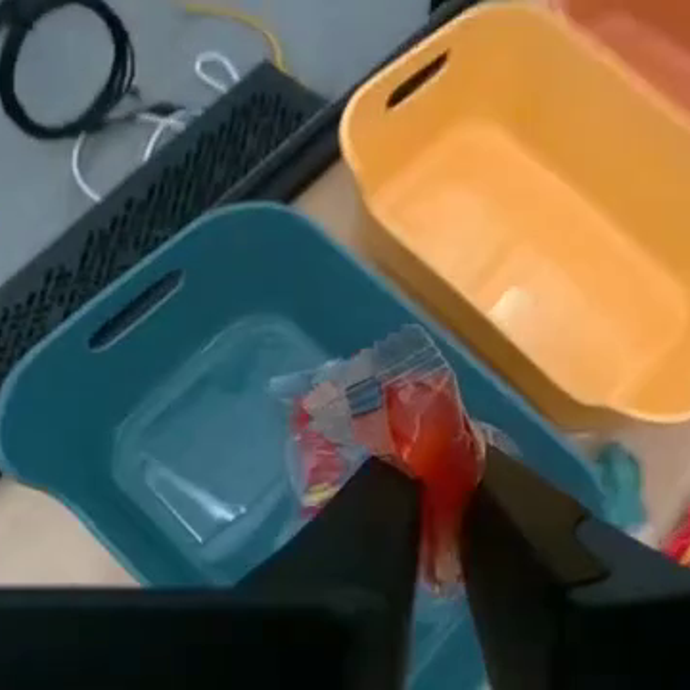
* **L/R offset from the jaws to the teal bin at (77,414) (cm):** 13.7 to the left
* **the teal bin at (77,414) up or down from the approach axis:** down
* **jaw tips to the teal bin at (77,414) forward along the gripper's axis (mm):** 128
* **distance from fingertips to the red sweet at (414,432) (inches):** 0.8
